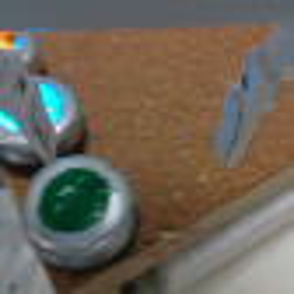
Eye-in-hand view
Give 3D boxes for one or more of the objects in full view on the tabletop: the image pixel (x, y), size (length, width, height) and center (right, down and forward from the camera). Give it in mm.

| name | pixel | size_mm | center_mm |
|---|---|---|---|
| round silver button | [78, 215] | [66, 63, 42] | [-42, 40, 230] |

